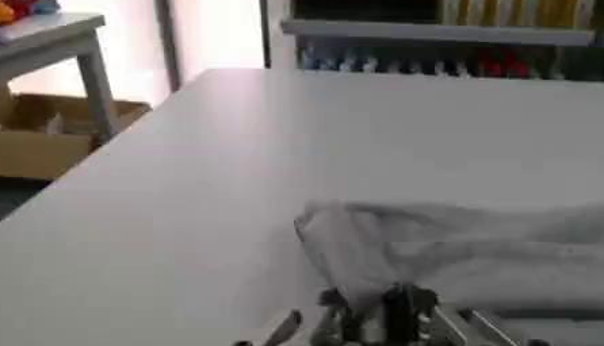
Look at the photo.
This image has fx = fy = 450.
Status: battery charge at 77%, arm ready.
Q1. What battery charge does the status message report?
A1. 77%

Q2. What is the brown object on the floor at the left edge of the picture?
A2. An open cardboard box

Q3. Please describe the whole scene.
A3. A gripper at the bottom of the view is at a piece of grey fabric lying on a large, plain white table. Behind the table are shelves holding small items, and to the left there is a pale stool or small table with an open cardboard box beneath it. Bright light comes in from the back left.

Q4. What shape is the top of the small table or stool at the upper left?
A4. Flat and rectangular

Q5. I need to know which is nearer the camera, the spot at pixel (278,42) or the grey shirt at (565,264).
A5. The grey shirt at (565,264).

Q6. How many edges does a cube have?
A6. A cube has 12 edges.

